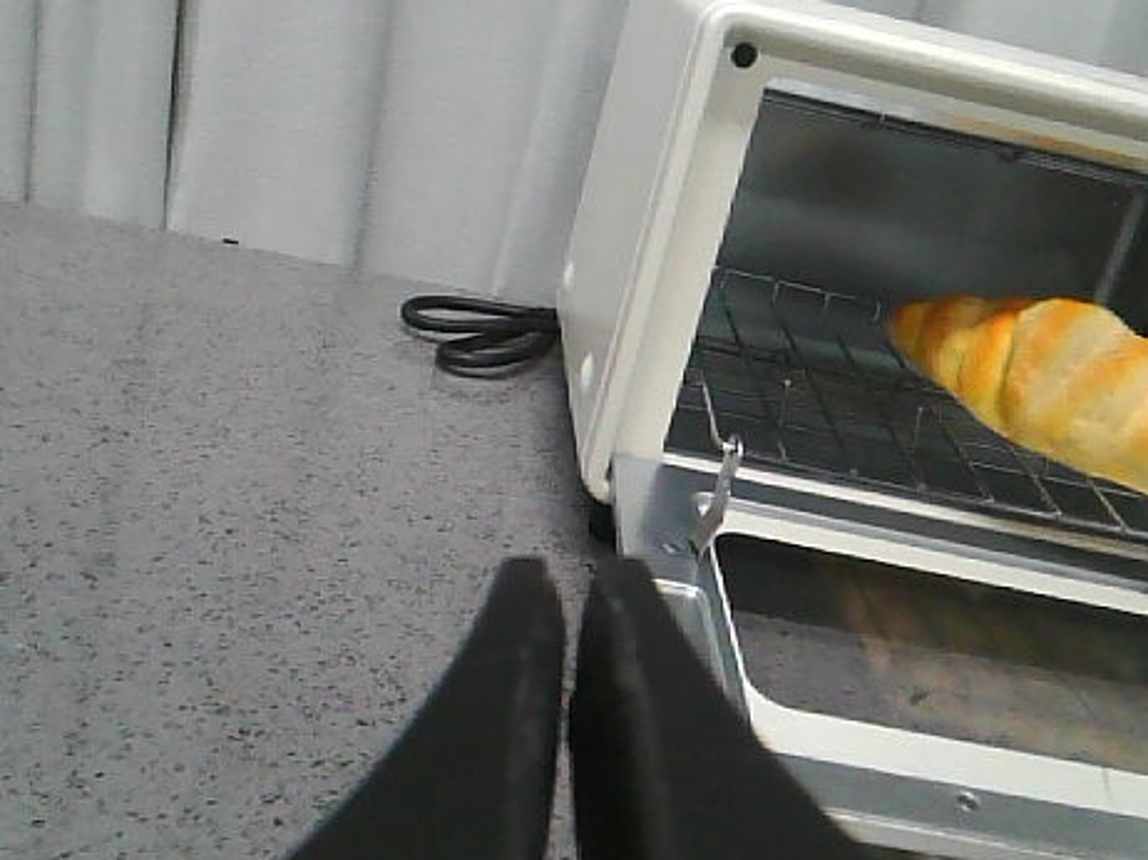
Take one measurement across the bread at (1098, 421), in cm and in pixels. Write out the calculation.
True size ~ 5.3 cm
Edge pixels: (1078, 470), (1136, 336)
Size in pixels = sqrt((1136 - 1078)**2 + (470 - 336)**2) = 146 px
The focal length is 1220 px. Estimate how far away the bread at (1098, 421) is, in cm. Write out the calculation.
Depth = focal length * true size / size in pixels = 1220 * 5.3 / 146 = 44.3 cm
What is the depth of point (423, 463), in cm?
48.8
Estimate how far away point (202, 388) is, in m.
0.504
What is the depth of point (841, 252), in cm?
67.2
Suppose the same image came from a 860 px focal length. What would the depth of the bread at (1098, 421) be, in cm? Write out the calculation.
Depth = focal length * true size / size in pixels = 860 * 5.3 / 146 = 31.2 cm
